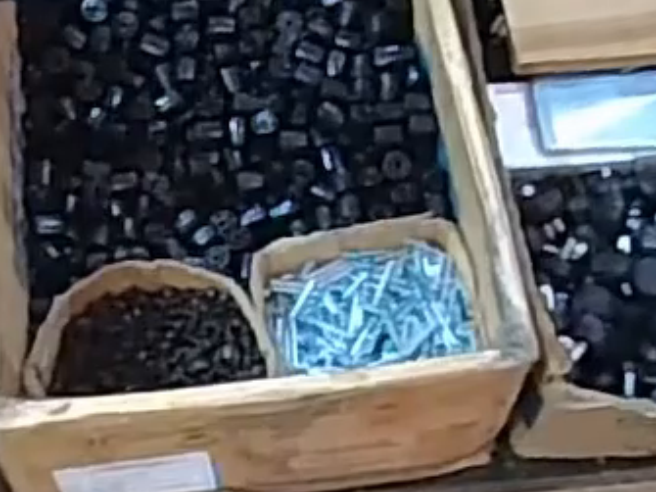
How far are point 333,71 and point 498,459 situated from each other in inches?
12.96

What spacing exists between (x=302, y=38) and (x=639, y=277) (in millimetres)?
335

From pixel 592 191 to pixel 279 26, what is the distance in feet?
0.958

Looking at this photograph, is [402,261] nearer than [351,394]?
No

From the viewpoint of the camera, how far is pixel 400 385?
73.4cm

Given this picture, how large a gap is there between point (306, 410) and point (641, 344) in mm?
253

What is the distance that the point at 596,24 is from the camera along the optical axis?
949 millimetres

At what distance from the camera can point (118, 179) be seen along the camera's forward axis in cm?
93.7

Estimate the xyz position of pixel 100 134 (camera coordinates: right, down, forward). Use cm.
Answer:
(-18.3, -9.0, 94.9)

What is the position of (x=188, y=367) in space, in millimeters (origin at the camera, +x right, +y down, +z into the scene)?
(-99, 85, 845)

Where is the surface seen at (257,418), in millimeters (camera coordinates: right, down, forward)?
(-43, 105, 732)

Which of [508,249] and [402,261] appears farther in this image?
[402,261]

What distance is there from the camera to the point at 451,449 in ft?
2.721

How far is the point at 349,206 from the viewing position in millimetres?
926

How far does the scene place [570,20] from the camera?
0.943m

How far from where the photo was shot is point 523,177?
3.073ft

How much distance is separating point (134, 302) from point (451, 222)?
245 millimetres

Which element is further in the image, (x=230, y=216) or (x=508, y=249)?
(x=230, y=216)

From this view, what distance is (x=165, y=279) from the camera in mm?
869

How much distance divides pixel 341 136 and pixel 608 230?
0.222 meters

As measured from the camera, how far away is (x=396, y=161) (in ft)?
3.014
